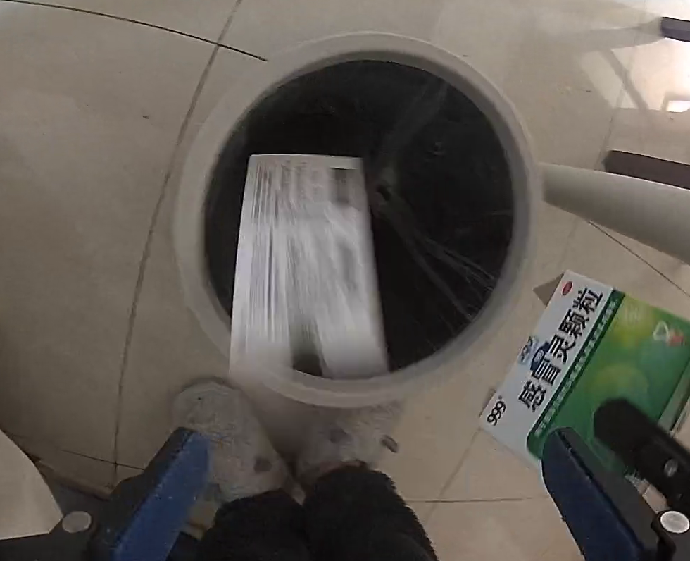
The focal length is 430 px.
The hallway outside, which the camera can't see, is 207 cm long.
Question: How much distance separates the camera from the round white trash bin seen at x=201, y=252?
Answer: About 24.7 centimeters

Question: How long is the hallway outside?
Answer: The hallway outside is 207 cm long.

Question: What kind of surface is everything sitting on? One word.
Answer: Floor

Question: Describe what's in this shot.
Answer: A blurry white printed box or packet is at the opening of a round, black-lined bin, with a green and white 999 box to the right, someone's fuzzy slippers below, and blue gripper fingers at the bottom edge.

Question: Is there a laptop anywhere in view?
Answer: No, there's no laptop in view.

